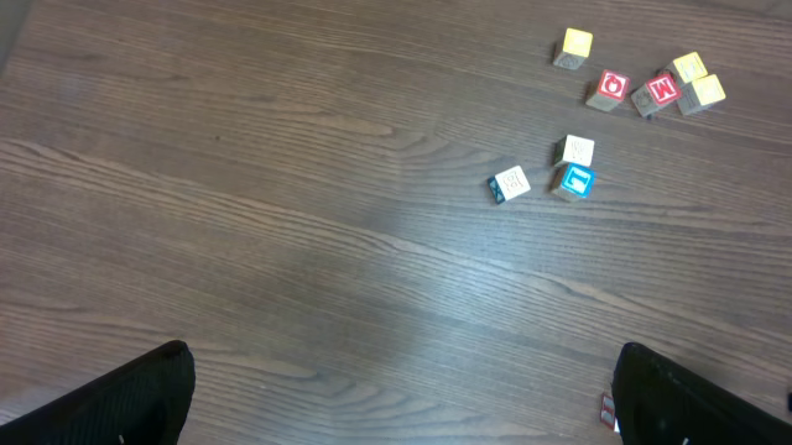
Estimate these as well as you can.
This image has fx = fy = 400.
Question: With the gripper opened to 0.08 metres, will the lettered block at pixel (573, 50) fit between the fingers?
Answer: yes

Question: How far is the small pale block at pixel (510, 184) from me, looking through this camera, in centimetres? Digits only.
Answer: 42.8

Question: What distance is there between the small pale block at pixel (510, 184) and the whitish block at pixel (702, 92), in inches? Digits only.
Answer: 9.6

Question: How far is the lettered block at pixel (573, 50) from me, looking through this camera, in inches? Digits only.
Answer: 17.7

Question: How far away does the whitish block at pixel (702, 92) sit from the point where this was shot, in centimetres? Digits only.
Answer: 44.2

